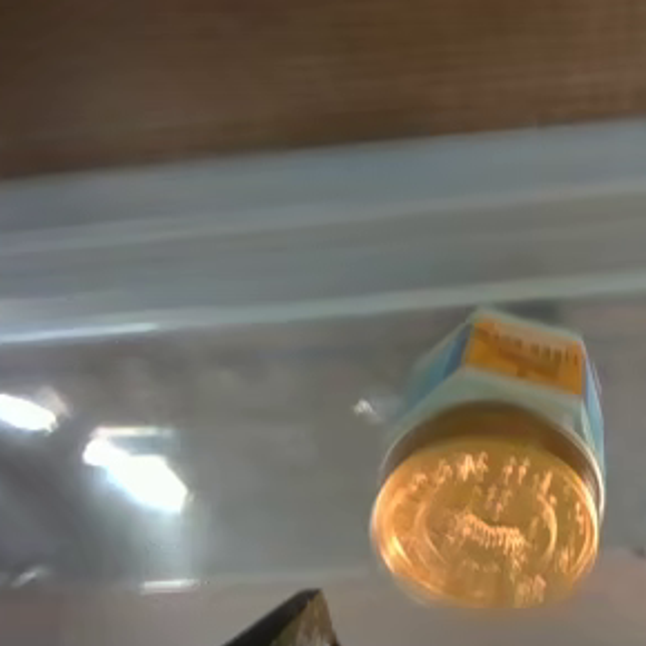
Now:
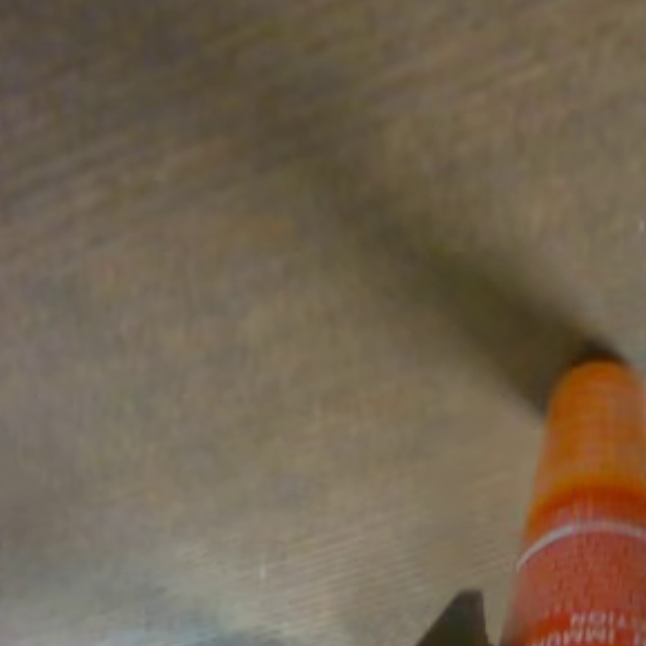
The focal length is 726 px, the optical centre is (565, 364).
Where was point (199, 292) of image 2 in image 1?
out of view
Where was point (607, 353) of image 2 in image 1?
out of view
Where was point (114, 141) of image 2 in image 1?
out of view
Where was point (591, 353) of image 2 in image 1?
out of view
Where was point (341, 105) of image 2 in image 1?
out of view
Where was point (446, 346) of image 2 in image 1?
out of view
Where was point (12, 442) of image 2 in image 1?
out of view
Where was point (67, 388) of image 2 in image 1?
out of view
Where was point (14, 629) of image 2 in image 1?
out of view
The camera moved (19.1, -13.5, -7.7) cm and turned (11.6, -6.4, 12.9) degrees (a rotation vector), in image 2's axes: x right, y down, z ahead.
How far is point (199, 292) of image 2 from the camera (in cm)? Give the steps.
In image 1: out of view, so can't triangulate
Depth by eye ≈ 19.1 cm
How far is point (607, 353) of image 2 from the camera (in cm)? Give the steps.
In image 1: out of view, so can't triangulate
Depth by eye ≈ 19.5 cm
